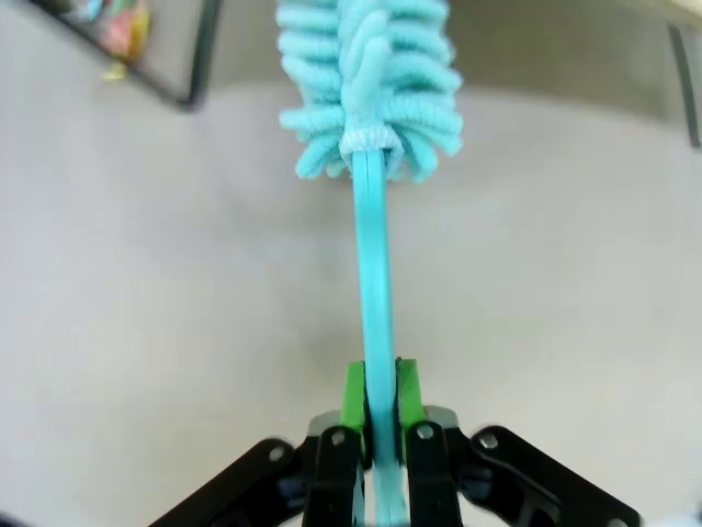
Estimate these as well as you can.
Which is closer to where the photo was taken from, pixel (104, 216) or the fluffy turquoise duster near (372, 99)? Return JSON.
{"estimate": "fluffy turquoise duster near (372, 99)"}

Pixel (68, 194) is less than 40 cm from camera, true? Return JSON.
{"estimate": true}

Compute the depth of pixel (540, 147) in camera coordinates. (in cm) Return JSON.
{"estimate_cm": 24.3}

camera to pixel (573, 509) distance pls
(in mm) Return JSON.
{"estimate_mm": 69}

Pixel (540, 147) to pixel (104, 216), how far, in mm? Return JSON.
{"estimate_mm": 307}

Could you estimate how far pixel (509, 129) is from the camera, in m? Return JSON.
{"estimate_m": 0.241}

